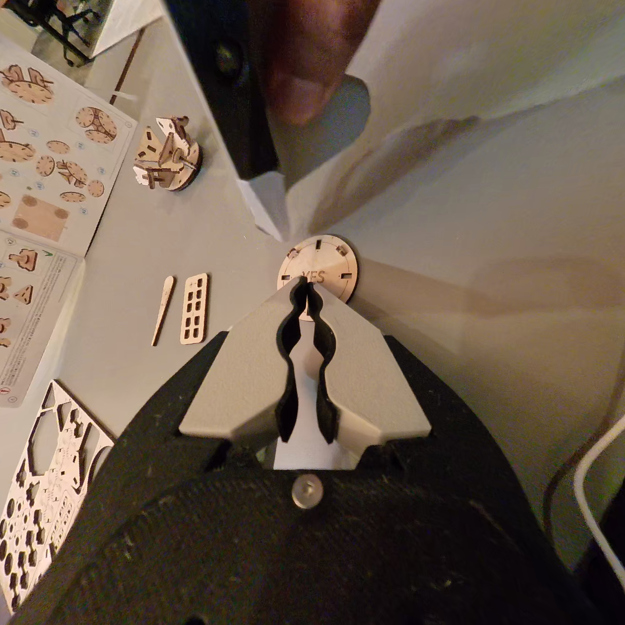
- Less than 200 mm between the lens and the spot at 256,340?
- Yes.
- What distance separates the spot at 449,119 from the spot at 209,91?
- 135 mm.
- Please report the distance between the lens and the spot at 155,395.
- 73 mm.
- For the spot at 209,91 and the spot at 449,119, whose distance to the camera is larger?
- The spot at 449,119.
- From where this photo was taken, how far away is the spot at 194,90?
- 276 mm.
